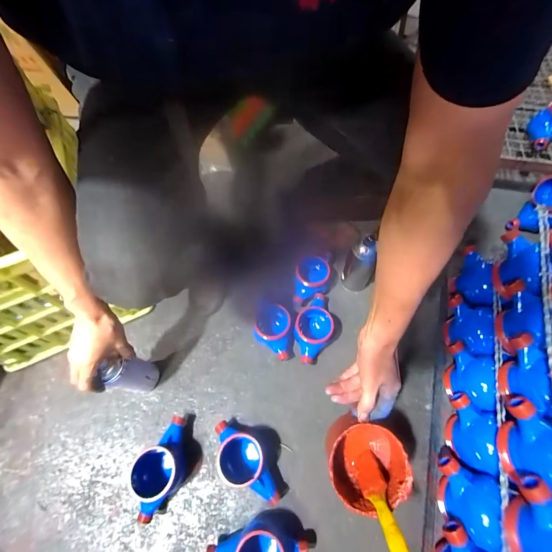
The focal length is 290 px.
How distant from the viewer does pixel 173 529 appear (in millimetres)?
505

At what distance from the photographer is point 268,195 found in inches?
32.08

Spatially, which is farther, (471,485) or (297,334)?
(297,334)

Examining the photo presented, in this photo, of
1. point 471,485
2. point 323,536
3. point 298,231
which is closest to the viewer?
point 471,485

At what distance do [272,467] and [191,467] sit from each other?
0.515 ft

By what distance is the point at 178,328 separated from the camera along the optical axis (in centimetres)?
69.4

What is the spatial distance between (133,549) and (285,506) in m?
0.27

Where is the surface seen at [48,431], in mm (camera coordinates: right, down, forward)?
(-466, 319, 591)

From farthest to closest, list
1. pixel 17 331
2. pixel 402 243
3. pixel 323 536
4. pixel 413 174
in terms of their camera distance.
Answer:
pixel 17 331 → pixel 323 536 → pixel 402 243 → pixel 413 174

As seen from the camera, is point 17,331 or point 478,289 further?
point 17,331

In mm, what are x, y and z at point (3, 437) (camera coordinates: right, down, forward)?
(-556, 328, 587)

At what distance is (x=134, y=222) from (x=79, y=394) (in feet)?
1.74

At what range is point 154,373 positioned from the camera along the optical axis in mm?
622

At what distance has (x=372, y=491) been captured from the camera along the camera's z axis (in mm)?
392

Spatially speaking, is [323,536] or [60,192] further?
[323,536]

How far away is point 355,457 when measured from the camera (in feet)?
1.50

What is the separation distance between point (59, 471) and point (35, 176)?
1.840 feet

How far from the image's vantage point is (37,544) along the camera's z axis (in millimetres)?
500

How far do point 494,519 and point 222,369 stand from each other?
489 millimetres

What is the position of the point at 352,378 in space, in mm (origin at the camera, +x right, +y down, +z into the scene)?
(120, 162, 454)

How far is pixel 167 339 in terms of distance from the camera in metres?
0.68

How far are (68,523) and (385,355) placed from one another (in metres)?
0.63

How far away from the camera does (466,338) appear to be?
46.5 cm
